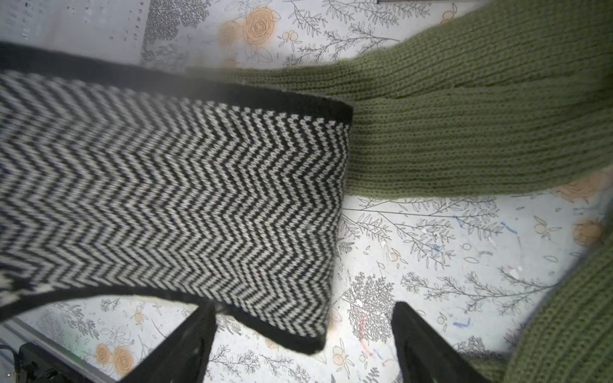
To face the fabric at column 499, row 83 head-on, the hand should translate 16.3 cm right and 8.4 cm up.
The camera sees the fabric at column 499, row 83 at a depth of 18.0 cm.
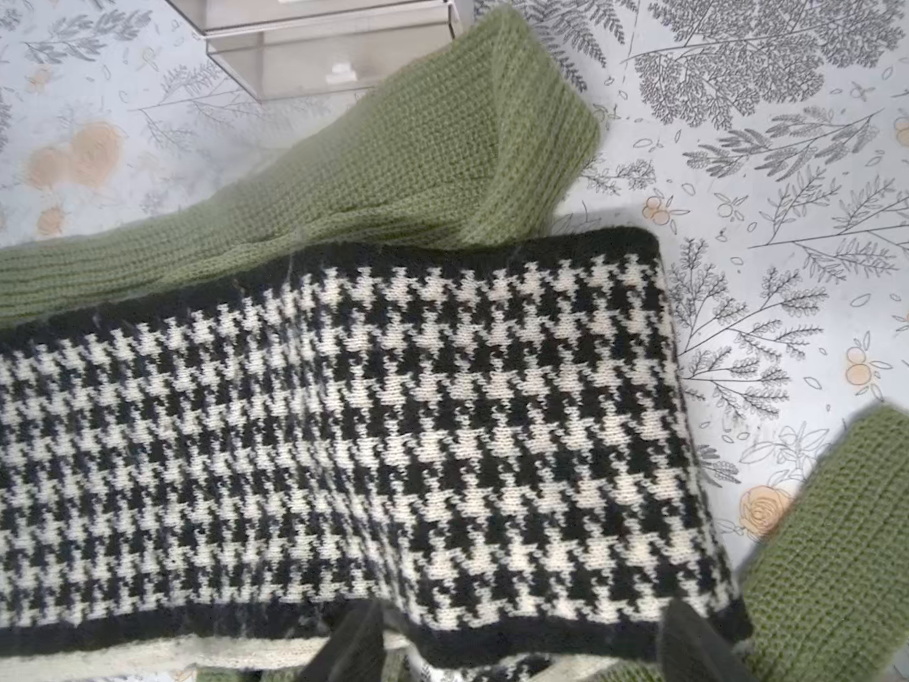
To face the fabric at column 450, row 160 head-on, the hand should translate 4.8 cm left and 7.1 cm up.
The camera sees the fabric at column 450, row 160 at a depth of 28.5 cm.
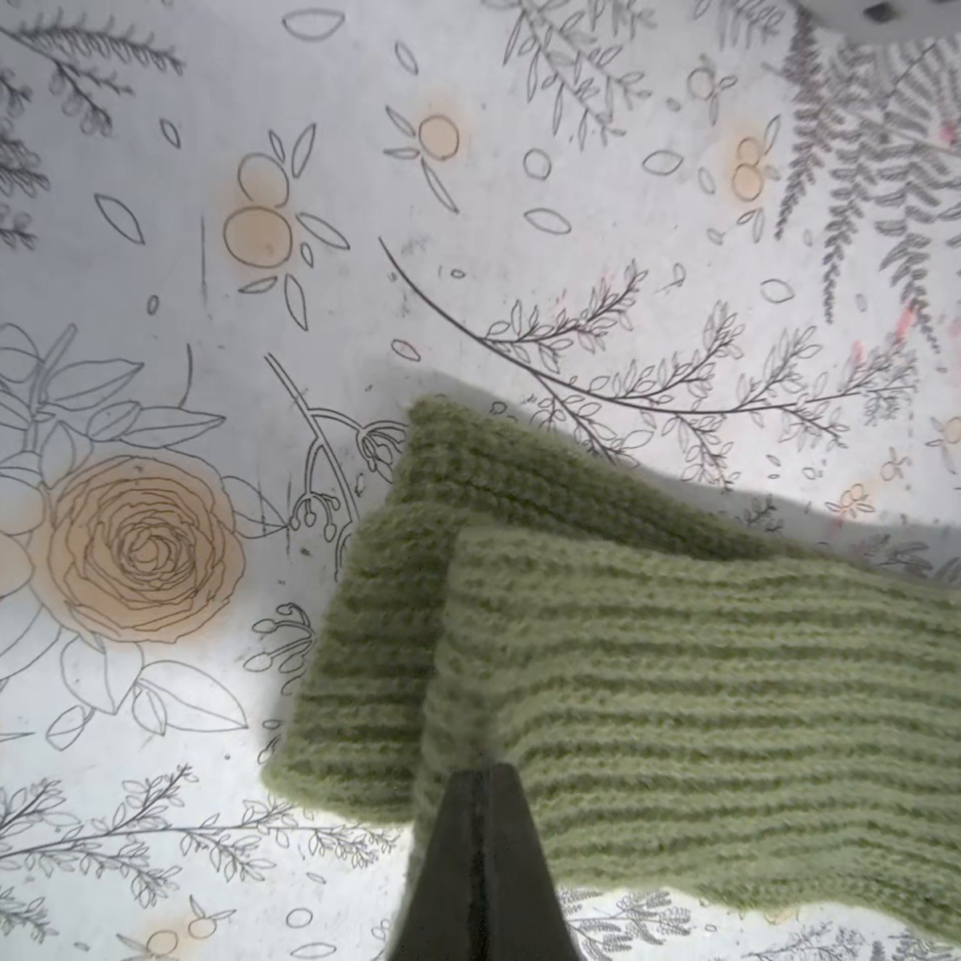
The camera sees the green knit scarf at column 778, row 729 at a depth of 14.2 cm.
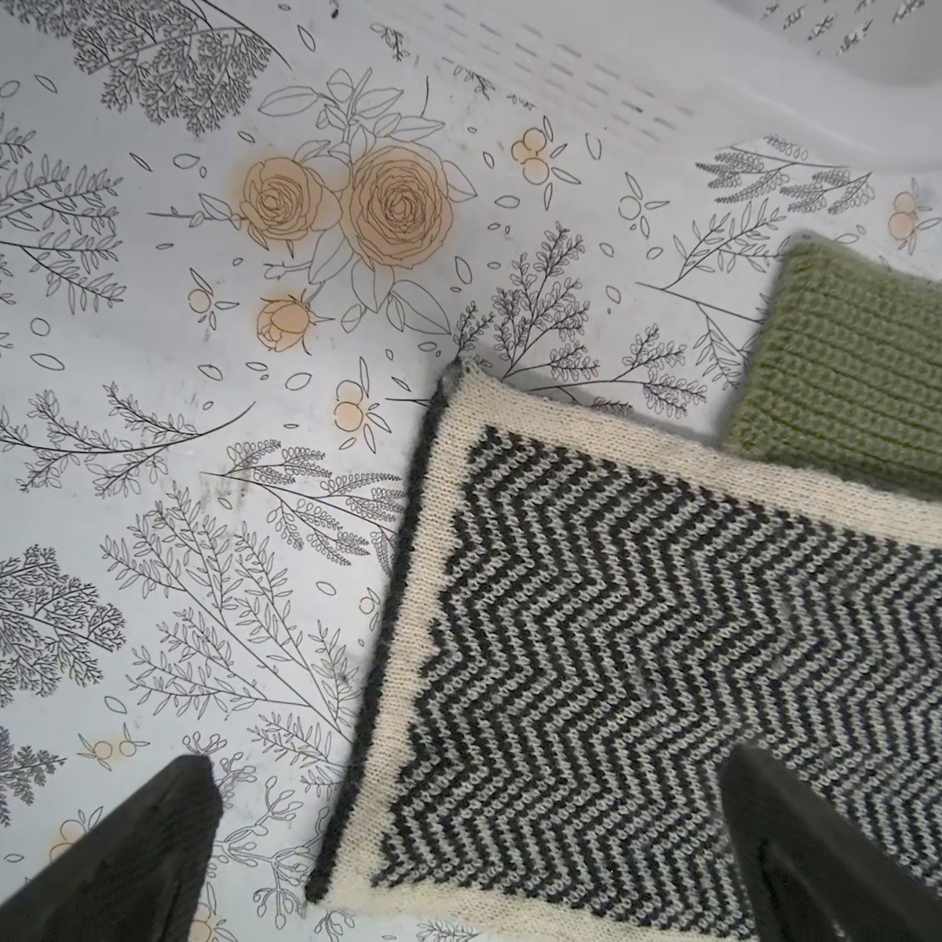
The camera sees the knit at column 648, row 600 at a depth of 20.6 cm.
